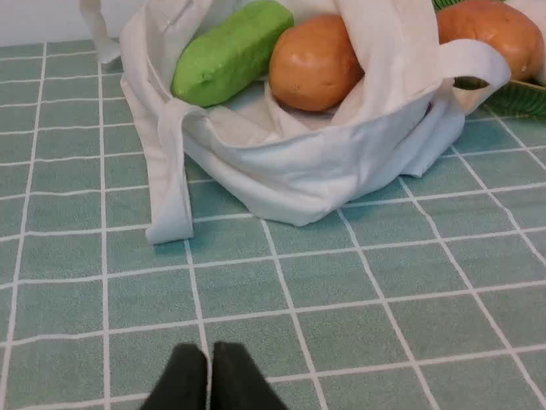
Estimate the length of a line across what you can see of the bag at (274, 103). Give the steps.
Physical span ≈ 23.6 cm
Endpoints: (134, 121), (509, 74)
Span in pixels = √((509 - 134)² + (121 - 74)²) = 378 px
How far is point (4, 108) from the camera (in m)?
0.45
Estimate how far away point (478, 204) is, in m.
0.36
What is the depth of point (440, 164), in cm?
38.8
